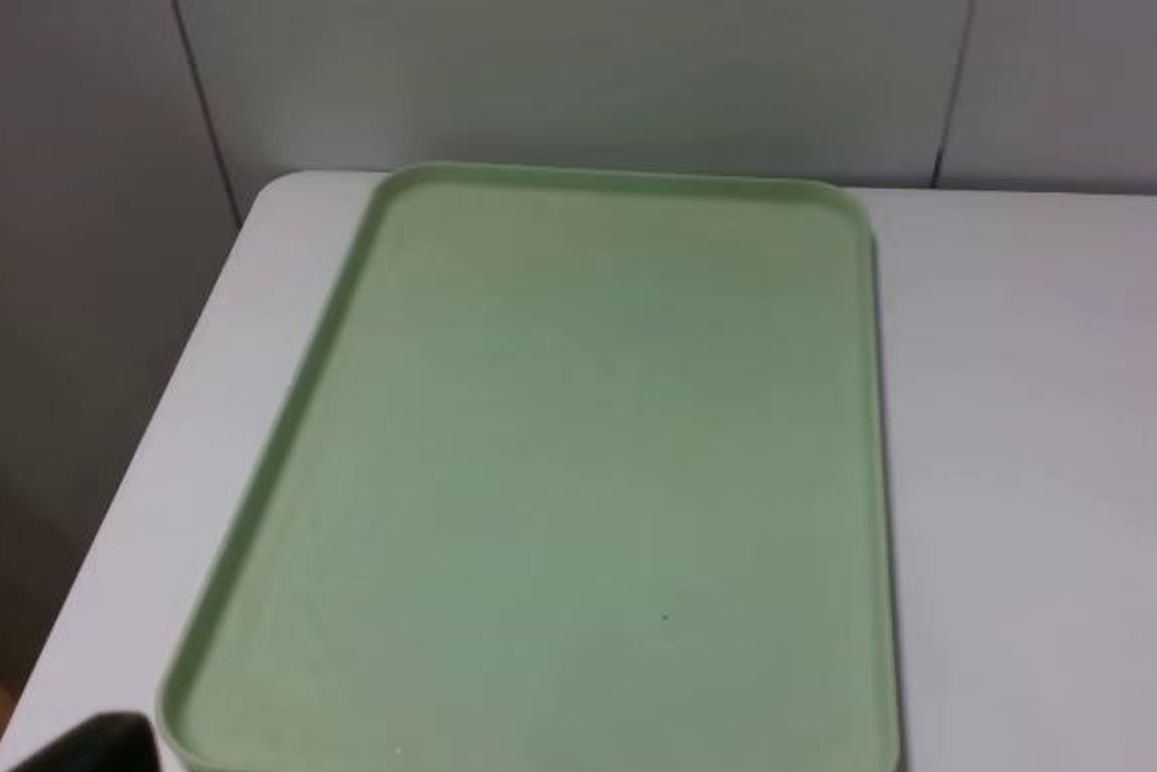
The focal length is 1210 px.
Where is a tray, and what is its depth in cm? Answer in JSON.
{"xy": [556, 550], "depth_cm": 50.3}
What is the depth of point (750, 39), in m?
0.609
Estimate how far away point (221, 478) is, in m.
0.536
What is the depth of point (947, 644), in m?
0.473
